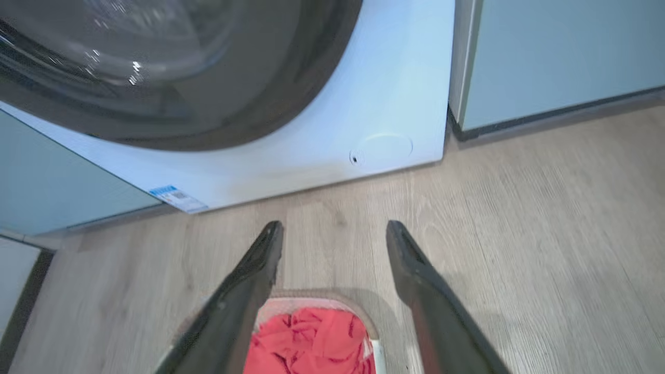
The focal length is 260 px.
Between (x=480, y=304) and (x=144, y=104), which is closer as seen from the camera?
(x=144, y=104)

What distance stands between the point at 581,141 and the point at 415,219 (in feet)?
1.12

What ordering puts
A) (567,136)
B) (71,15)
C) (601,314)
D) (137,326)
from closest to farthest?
1. (71,15)
2. (601,314)
3. (567,136)
4. (137,326)

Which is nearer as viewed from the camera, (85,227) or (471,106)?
(471,106)

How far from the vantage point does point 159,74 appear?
0.31 meters

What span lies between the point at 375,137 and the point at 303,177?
0.17 m

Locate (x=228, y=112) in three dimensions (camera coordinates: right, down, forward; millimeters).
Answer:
(-129, -92, 324)

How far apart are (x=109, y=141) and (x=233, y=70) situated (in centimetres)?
22.8

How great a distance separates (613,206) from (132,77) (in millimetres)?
732

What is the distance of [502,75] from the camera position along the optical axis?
0.34 meters

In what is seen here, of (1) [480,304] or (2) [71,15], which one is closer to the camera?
(2) [71,15]

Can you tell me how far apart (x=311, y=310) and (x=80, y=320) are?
2.304ft

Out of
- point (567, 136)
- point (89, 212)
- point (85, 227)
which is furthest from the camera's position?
point (85, 227)

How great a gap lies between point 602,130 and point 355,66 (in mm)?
506

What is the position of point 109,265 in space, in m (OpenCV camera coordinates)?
(-0.624, 0.226, 0.700)

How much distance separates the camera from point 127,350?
0.53 m

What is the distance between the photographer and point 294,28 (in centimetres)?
23.7

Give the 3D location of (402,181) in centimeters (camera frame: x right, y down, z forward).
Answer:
(14.9, -0.7, 52.7)

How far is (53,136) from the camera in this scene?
38.4cm

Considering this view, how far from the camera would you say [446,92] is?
0.35m

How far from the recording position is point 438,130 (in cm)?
41.7

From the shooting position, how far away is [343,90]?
333 mm

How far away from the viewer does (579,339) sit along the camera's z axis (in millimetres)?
326
